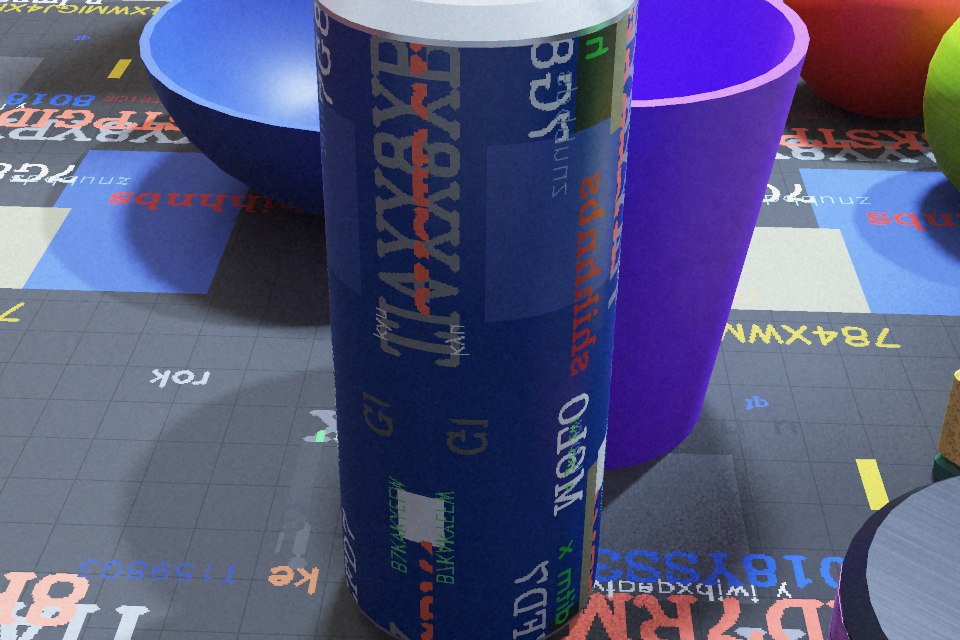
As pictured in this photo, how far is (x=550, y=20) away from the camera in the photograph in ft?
0.68

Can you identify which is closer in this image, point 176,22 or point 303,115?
point 176,22

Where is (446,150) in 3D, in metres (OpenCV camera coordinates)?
(-0.005, -0.026, 0.214)

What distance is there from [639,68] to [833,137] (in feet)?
0.54

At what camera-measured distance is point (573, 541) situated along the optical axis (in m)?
0.27

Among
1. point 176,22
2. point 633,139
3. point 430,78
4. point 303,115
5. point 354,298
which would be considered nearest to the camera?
point 430,78

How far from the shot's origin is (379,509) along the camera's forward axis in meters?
0.26

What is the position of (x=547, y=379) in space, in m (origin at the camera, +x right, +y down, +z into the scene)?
(0.012, 0.010, 0.241)

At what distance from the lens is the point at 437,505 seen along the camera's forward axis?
252 millimetres

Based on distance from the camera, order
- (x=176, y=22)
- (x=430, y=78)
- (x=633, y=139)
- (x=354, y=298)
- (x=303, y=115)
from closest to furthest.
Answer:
(x=430, y=78), (x=354, y=298), (x=633, y=139), (x=176, y=22), (x=303, y=115)

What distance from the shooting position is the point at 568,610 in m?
0.28

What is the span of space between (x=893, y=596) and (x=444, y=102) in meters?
0.12

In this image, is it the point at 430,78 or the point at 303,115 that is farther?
the point at 303,115

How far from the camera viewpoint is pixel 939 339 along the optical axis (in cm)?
37.7

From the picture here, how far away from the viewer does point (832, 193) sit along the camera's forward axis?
45.0 cm

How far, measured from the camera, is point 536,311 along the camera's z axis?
0.23m

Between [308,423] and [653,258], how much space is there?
102 millimetres

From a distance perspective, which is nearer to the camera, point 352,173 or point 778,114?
point 352,173

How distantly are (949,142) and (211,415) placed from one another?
23.1cm

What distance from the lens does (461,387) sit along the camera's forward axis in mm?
237

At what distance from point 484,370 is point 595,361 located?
0.078ft

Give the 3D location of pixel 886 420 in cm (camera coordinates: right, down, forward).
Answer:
(10.1, 2.5, 34.5)

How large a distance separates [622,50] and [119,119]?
31.4cm
